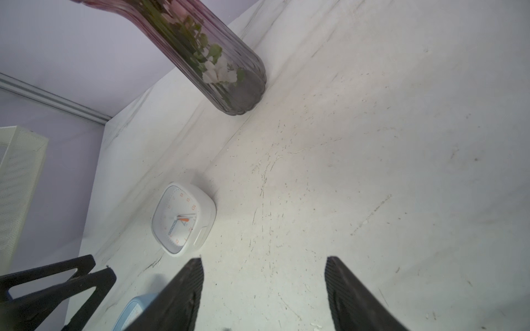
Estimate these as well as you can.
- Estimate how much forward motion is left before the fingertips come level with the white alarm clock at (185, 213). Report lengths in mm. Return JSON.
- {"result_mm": 161}
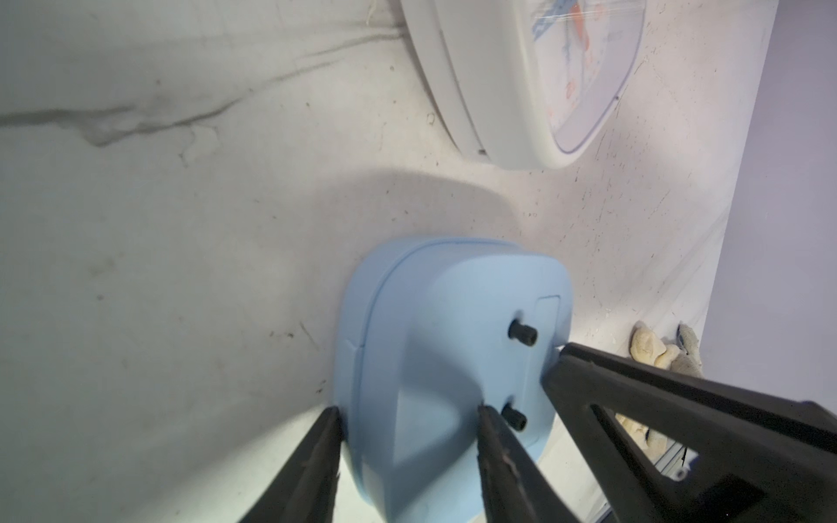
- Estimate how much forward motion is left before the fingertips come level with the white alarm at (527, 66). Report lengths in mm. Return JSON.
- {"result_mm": 30}
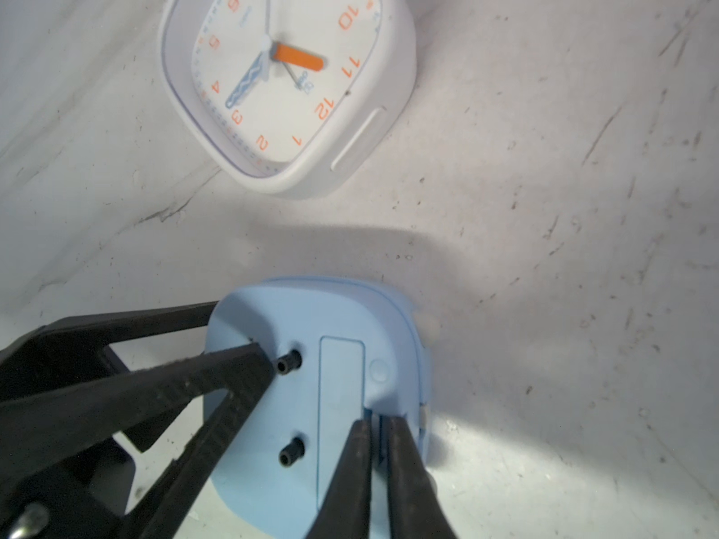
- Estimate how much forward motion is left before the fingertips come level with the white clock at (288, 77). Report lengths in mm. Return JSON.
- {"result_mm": 74}
